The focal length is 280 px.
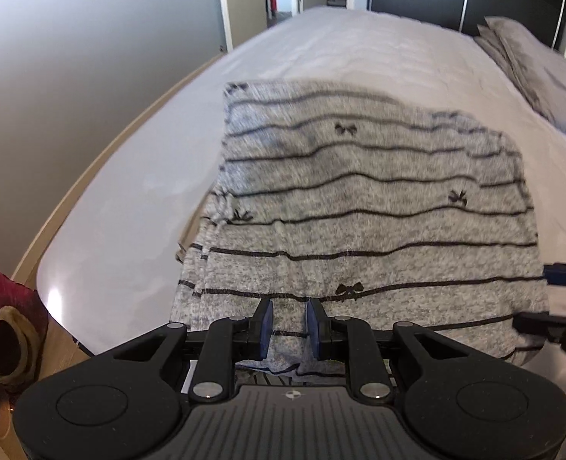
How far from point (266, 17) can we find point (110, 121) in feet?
6.12

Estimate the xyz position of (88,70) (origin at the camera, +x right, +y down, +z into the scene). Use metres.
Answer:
(-0.874, -0.713, 0.897)

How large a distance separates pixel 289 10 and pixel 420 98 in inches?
131.07

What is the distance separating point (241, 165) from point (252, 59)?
0.54 m

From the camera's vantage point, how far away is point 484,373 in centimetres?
5.1

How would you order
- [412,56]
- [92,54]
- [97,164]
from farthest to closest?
[97,164]
[92,54]
[412,56]

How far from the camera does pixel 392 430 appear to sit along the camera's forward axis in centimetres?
4.2

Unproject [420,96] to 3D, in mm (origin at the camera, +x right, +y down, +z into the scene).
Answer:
(275, -273, 485)

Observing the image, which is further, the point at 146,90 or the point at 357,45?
the point at 146,90

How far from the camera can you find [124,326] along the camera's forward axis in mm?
239

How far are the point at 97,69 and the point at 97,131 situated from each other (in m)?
0.30

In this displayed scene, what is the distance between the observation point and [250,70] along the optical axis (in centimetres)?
56.2

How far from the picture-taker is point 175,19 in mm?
1214

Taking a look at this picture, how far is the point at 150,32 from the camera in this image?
3.663 ft

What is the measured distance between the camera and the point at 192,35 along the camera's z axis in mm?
1406

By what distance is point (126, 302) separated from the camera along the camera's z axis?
0.837ft

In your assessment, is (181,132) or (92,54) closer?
(181,132)
